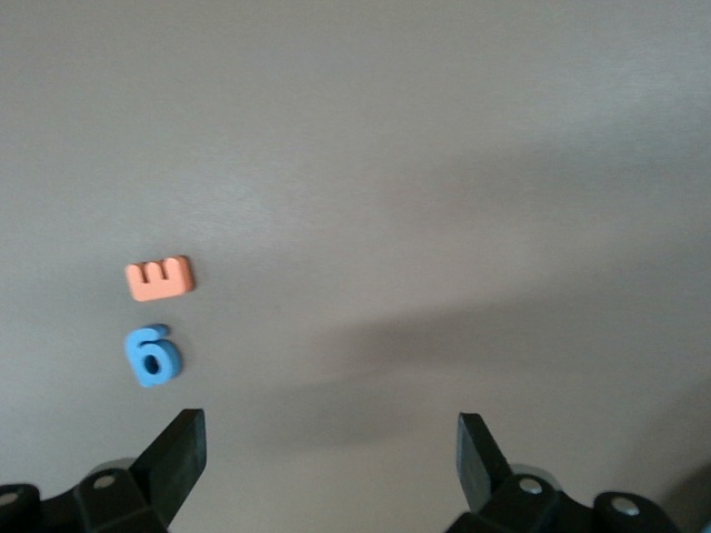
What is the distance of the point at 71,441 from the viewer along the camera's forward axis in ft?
0.857

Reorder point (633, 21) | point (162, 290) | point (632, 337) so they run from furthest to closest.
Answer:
point (162, 290) > point (632, 337) > point (633, 21)

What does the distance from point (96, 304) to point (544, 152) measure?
0.819 ft

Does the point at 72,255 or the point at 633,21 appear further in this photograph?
the point at 72,255

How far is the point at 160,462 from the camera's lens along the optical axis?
117 mm

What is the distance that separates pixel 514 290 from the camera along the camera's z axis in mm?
209

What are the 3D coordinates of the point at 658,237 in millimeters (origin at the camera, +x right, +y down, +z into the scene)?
(137, -16, 196)

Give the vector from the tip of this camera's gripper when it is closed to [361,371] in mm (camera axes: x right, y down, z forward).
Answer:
(12, -10, 62)

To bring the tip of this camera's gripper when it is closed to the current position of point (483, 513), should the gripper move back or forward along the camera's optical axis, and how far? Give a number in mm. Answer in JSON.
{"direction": "back", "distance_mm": 74}

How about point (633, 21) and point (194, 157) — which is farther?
point (194, 157)

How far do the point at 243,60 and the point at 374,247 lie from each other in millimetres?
111

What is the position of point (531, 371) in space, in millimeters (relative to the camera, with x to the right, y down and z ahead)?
(86, 50, 214)

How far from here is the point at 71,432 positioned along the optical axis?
260 millimetres

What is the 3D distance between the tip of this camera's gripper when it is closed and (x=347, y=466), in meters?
0.087

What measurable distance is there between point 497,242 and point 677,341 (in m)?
0.097

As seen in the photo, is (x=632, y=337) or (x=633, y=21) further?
(x=632, y=337)

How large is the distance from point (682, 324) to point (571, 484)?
0.321ft

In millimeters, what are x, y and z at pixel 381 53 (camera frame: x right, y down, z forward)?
(10, -101, 198)

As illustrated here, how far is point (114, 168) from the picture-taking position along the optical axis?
0.226m

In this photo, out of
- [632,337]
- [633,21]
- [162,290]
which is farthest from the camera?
[162,290]

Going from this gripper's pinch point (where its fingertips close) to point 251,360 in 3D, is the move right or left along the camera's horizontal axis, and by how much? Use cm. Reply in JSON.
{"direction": "left", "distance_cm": 4.8}

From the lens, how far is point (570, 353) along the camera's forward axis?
0.691ft

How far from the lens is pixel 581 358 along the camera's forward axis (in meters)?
0.210

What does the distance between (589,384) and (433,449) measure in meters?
0.085

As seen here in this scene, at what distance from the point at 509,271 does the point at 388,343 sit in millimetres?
70

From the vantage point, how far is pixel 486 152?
7.85 inches

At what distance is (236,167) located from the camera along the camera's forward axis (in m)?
0.217
